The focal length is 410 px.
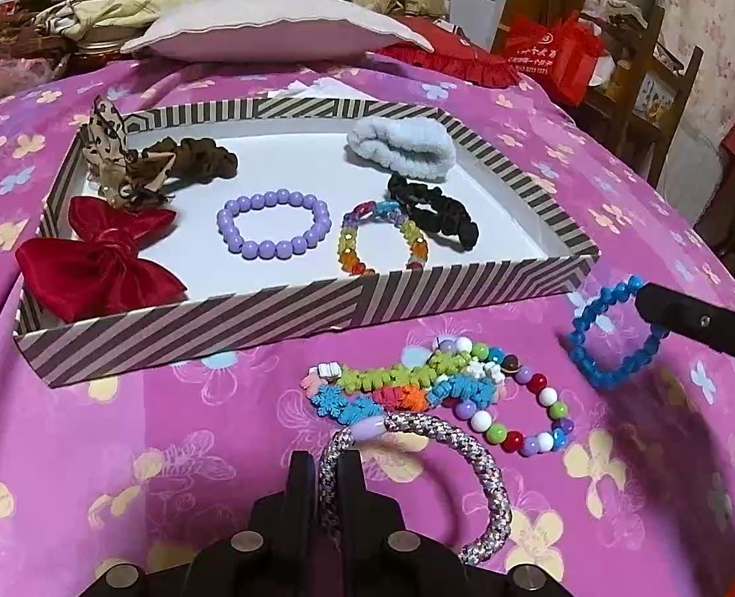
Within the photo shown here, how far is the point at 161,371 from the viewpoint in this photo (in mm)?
156

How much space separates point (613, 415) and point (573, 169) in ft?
1.334

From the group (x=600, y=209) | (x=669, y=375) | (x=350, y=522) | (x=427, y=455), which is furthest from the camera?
(x=600, y=209)

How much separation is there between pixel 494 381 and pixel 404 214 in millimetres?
130

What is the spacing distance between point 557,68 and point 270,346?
4.236 feet

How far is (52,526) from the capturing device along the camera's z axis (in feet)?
0.320

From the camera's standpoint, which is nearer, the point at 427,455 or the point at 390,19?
the point at 427,455

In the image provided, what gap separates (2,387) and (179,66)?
1.685 feet

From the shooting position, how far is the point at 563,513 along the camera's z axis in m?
0.150

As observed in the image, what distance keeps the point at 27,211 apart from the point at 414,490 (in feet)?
1.032

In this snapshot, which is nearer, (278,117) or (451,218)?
(451,218)

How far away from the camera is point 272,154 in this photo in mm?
307

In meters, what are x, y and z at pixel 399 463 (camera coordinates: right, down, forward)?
(0.014, 0.066, 0.153)

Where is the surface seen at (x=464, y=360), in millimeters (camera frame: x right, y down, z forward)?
(46, 28, 185)

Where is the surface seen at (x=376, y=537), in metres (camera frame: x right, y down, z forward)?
(0.003, 0.051, 0.076)

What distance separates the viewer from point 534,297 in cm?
25.1

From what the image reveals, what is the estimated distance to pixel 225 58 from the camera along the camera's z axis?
473 millimetres

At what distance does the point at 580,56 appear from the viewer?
3.225 feet

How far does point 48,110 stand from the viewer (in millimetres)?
352

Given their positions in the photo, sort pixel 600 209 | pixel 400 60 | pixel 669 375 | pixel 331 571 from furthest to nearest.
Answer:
pixel 400 60 > pixel 600 209 > pixel 669 375 > pixel 331 571

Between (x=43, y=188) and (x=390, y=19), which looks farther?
(x=390, y=19)

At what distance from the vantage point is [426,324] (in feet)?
0.696

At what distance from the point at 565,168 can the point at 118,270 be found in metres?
0.517
